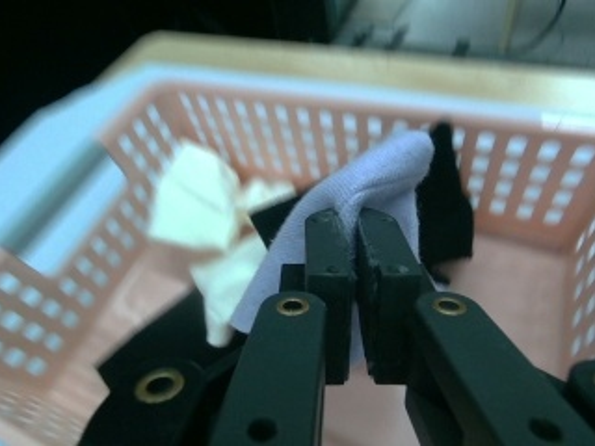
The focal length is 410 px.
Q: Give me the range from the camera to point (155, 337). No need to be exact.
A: 25 cm
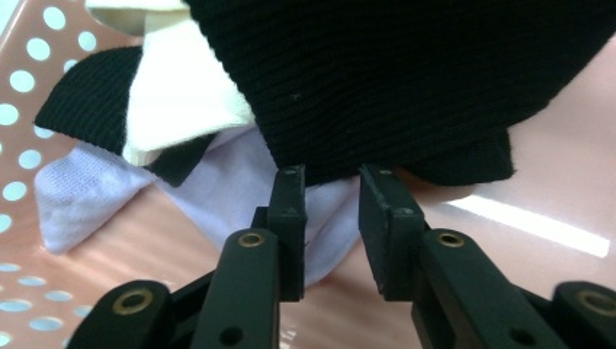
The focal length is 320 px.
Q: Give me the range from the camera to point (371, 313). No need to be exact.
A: 12 cm
